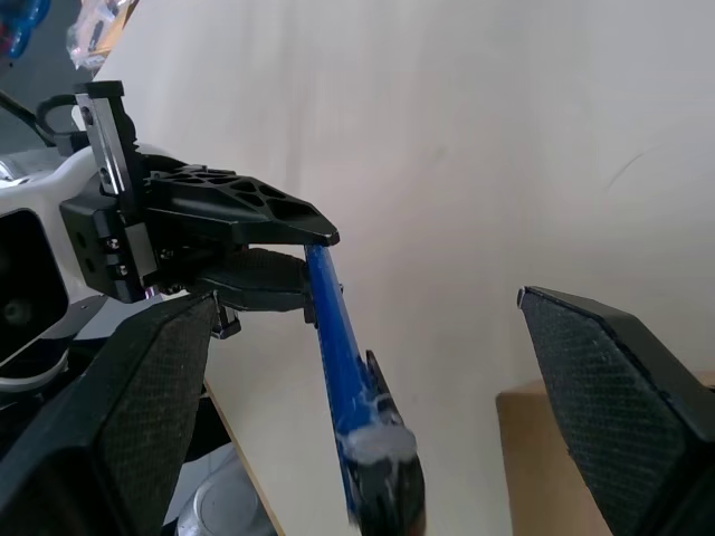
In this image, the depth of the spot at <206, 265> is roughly 16.0 centimetres.
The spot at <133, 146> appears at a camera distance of 14.8 centimetres.
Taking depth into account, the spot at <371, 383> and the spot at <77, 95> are 13.0 centimetres apart.
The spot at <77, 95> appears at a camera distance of 13.9 centimetres.
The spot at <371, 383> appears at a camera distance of 8.6 centimetres.
